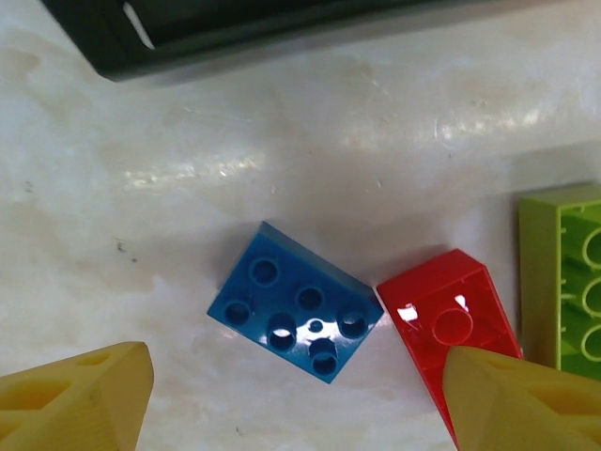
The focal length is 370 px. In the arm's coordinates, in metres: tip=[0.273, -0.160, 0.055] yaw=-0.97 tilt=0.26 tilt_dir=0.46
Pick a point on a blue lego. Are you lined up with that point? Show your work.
Blue lego: pixel (296, 301)
Going straight down, the gripper lands at: (294, 327)
Error right in the image ≈ 0.000 m
Error up in the image ≈ 0.009 m
Image right, in the arm's axes = (cos(yaw), sin(yaw)) = (cos(-0.97), sin(-0.97)) = (0.565, -0.825)
Image up, in the arm's axes = (-sin(yaw), cos(yaw)) = (0.825, 0.565)
Move = error right × image right + error up × image up = 0.000 × (0.565, -0.825) + 0.009 × (0.825, 0.565) = (0.007, 0.005) m
Target = tip + move = (0.273, -0.160) + (0.007, 0.005) = (0.280, -0.155) m
Distance to move = √(0.007² + 0.005²) = 0.009 m
Lined up (within 0.02 m)? 0.009 < 0.02, so yes
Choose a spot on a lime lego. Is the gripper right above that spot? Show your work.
Lime lego: pixel (563, 282)
Going straight down, the gripper lands at: (294, 327)
Error right in the image ≈ 0.085 m
Error up in the image ≈ 0.013 m
Image right, in the arm's axes = (cos(yaw), sin(yaw)) = (cos(-0.97), sin(-0.97)) = (0.565, -0.825)
Image up, in the arm's axes = (-sin(yaw), cos(yaw)) = (0.825, 0.565)
Move = error right × image right + error up × image up = 0.085 × (0.565, -0.825) + 0.013 × (0.825, 0.565) = (0.059, -0.063) m
Target = tip + move = (0.273, -0.160) + (0.059, -0.063) = (0.332, -0.223) m
Distance to move = √(0.059² + (-0.063)²) = 0.086 m
Lined up (within 0.02 m)? 0.086 ≥ 0.02, so no
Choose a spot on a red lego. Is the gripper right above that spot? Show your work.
Red lego: pixel (451, 315)
Going straight down, the gripper lands at: (294, 327)
Error right in the image ≈ 0.050 m
Error up in the image ≈ 0.002 m
Image right, in the arm's axes = (cos(yaw), sin(yaw)) = (cos(-0.97), sin(-0.97)) = (0.565, -0.825)
Image up, in the arm's axes = (-sin(yaw), cos(yaw)) = (0.825, 0.565)
Move = error right × image right + error up × image up = 0.050 × (0.565, -0.825) + 0.002 × (0.825, 0.565) = (0.030, -0.040) m
Target = tip + move = (0.273, -0.160) + (0.030, -0.040) = (0.303, -0.200) m
Distance to move = √(0.030² + (-0.040)²) = 0.050 m
Lined up (within 0.02 m)? 0.050 ≥ 0.02, so no
